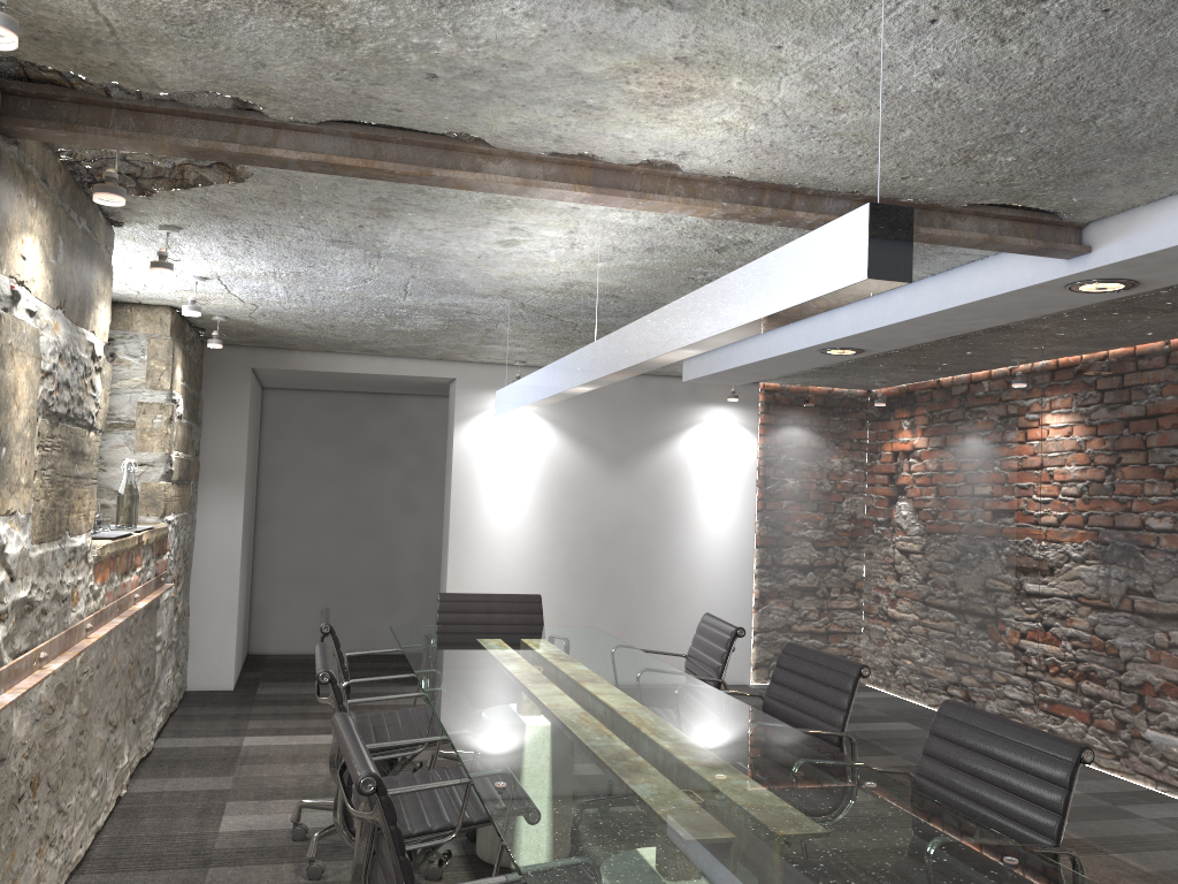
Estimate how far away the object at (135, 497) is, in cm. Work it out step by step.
Endpoints: (134, 460), (134, 526)
Actual size ~ 28.9 cm
Size in pixels = 526 - 460 = 66 px
Focal length ~ 1020 px
Distance from the camera = focal length * actual size / size in pixels = 1020 * 28.9 / 66 = 446.6 cm
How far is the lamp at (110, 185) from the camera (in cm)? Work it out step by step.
Endpoints: (116, 152), (126, 202)
Actual size ~ 12.9 cm
Size in pixels = sqrt((126 - 116)**2 + (202 - 152)**2) = 51 px
Distance from the camera = focal length * actual size / size in pixels = 1020 * 12.9 / 51 = 258.0 cm
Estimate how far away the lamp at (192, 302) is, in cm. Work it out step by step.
Endpoints: (196, 275), (190, 318)
Actual size ~ 18.3 cm
Size in pixels = sqrt((196 - 190)**2 + (318 - 275)**2) = 43 px
Distance from the camera = focal length * actual size / size in pixels = 1020 * 18.3 / 43 = 434.1 cm
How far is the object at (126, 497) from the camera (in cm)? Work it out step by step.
Endpoints: (130, 458), (126, 527)
Actual size ~ 29.6 cm
Size in pixels = sqrt((130 - 126)**2 + (527 - 458)**2) = 69 px
Distance from the camera = focal length * actual size / size in pixels = 1020 * 29.6 / 69 = 437.6 cm
